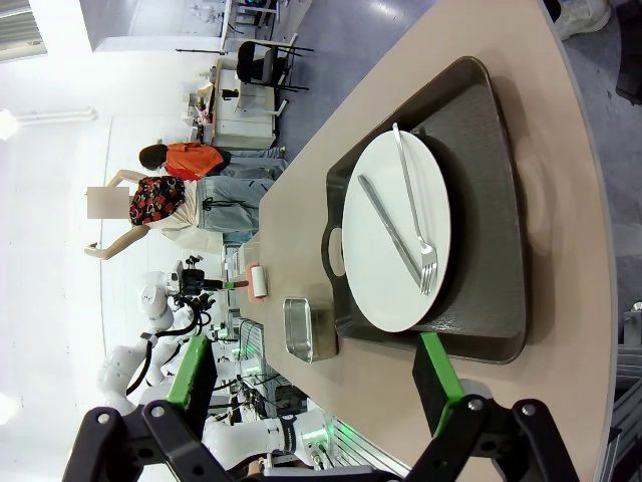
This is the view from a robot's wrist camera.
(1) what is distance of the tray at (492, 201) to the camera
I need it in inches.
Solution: Maybe 12.7 inches.
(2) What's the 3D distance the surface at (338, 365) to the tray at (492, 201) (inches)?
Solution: Straight line: 18.0 inches.
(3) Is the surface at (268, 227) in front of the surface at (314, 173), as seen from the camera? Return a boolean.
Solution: False
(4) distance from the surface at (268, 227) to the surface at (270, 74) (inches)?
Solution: 103.0 inches
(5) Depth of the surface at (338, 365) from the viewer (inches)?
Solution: 26.3 inches from the camera.
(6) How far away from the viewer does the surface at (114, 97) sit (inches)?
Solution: The surface at (114, 97) sits about 163.5 inches away.
